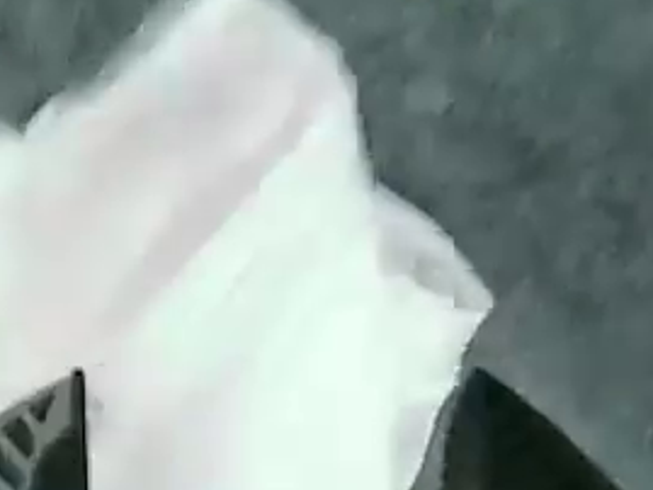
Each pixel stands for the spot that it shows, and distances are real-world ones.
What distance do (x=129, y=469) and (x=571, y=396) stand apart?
8.0cm

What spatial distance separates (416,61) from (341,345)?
51 mm

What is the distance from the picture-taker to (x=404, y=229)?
0.194m

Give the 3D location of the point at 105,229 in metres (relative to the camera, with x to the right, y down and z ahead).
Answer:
(-0.038, -0.003, 0.190)

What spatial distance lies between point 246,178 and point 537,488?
3.67 inches

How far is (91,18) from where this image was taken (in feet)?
0.588

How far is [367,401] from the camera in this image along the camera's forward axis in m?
0.202

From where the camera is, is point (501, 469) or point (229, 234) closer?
point (501, 469)

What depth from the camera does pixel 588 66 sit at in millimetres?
189

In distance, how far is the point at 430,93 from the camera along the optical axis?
7.41 inches

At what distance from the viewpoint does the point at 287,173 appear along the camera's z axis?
190 millimetres

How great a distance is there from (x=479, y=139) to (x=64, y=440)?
0.100 meters

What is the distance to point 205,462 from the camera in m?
0.204

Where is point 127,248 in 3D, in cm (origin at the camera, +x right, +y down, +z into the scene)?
(-3.5, 0.1, 19.1)

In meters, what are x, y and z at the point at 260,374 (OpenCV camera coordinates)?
(-0.012, 0.023, 0.199)

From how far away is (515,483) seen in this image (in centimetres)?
11.0

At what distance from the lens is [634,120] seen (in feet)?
0.633

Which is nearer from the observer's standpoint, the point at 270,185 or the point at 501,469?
the point at 501,469

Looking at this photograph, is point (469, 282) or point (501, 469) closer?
point (501, 469)

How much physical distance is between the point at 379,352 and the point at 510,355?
0.023m

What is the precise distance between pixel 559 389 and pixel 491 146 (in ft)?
0.151
